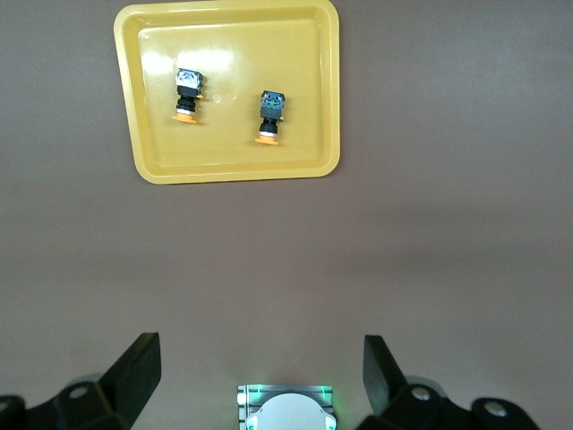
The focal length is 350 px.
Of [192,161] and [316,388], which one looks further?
[316,388]

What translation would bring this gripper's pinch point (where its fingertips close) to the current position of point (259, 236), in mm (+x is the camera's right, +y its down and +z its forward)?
(-43, -23, 463)

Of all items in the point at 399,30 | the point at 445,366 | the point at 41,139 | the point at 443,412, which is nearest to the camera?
the point at 443,412

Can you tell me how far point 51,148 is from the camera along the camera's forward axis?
0.58 metres

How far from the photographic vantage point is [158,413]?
73.4 centimetres

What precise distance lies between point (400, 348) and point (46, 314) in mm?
702

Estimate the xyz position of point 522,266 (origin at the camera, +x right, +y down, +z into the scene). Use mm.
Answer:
(437, 94, 642)

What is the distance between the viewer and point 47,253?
2.085 ft

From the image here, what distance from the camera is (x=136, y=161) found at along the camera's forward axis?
56.0 centimetres

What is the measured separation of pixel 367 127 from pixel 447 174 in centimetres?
16.3

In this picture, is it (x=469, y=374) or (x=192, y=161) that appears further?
(x=469, y=374)

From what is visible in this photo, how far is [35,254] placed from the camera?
63.7 centimetres

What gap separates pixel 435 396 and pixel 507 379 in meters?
0.78

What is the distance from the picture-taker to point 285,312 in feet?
2.19

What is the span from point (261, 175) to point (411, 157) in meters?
0.26

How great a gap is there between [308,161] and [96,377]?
24.13 inches

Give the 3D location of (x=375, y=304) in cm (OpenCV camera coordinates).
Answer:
(16.6, 16.8, 66.3)

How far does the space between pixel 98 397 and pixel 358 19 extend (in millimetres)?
583

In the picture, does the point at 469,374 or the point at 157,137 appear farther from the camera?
the point at 469,374

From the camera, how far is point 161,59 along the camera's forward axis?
547mm

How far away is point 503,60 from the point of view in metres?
0.55

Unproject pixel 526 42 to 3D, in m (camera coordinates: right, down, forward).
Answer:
(0.375, -0.274, 0.541)

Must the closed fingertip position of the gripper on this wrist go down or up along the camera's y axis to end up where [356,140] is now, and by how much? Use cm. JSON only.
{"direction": "up", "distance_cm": 18.8}

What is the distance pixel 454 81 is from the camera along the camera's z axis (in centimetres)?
55.6

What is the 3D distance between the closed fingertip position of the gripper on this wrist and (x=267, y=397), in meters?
0.64

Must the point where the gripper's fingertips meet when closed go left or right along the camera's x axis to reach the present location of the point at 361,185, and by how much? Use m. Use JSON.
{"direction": "right", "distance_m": 0.136}

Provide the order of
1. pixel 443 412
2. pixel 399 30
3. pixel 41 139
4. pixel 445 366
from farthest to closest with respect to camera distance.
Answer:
pixel 445 366 > pixel 41 139 > pixel 399 30 > pixel 443 412
